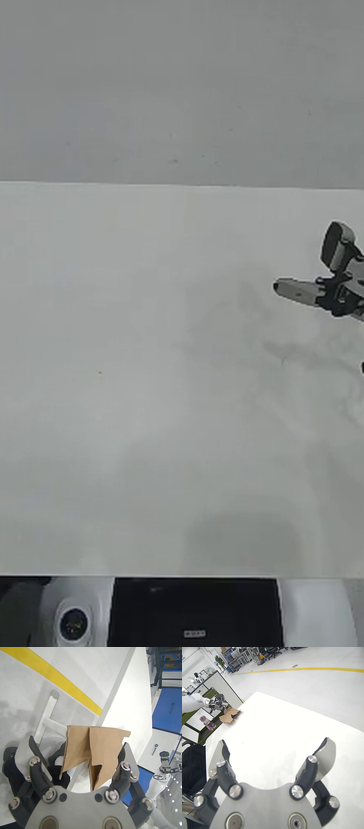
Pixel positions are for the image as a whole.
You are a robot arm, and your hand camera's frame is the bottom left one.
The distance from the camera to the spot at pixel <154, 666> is 215 cm.
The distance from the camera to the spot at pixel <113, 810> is 5 cm.
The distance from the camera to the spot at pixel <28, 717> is 55 cm.
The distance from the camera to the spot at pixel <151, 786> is 74 cm.
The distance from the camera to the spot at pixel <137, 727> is 38 cm.
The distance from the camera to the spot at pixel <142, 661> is 21 cm.
